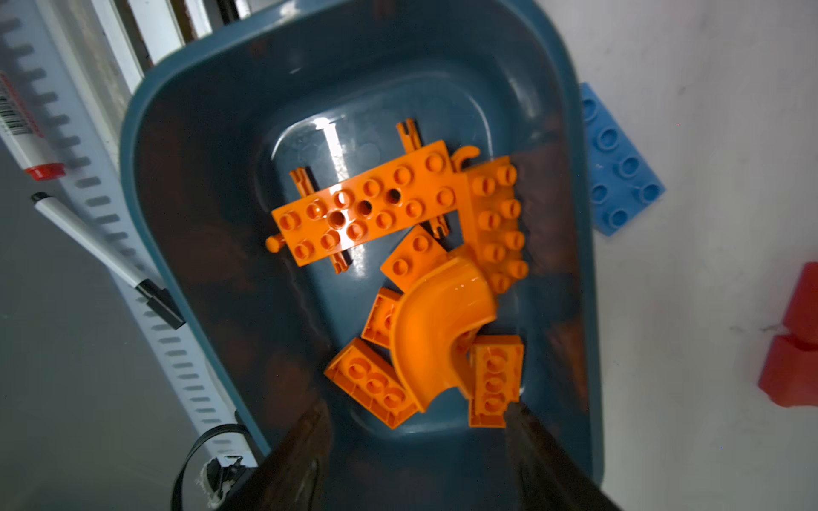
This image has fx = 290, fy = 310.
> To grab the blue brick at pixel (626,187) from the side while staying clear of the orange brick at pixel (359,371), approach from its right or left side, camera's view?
Right
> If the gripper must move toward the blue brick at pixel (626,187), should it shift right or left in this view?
Right
